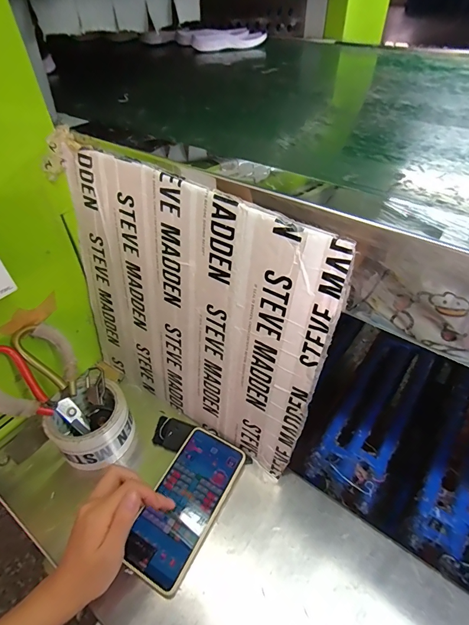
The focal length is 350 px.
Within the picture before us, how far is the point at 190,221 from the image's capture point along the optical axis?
0.33 m

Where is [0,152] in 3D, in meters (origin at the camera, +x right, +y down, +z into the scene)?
(-0.227, -0.155, 0.342)

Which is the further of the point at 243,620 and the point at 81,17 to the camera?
the point at 81,17

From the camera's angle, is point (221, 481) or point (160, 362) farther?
point (160, 362)

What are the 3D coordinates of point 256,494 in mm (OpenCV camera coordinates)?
(27, 225, 437)

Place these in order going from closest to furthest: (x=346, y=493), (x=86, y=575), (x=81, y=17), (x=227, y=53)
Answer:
(x=86, y=575)
(x=81, y=17)
(x=346, y=493)
(x=227, y=53)

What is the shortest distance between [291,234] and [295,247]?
0.035 feet

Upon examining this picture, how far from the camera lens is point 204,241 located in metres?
0.33

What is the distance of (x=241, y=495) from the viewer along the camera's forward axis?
1.425 feet

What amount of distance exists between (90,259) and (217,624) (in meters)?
0.43

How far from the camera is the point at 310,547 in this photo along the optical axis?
398 mm

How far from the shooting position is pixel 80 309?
51.2 centimetres

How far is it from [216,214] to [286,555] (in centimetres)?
37.2

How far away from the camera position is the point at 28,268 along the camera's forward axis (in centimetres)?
42.5

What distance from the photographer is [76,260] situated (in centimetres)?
47.0

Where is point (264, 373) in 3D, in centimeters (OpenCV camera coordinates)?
(3.1, 6.3, 36.5)

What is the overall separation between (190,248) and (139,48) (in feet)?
2.65

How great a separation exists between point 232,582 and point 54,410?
0.935 feet

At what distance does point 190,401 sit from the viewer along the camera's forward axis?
490 mm

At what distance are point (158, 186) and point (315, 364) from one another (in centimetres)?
22.1

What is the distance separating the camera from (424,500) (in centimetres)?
46.5

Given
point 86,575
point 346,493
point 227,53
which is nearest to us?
point 86,575

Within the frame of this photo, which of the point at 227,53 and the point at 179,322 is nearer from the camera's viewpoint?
the point at 179,322
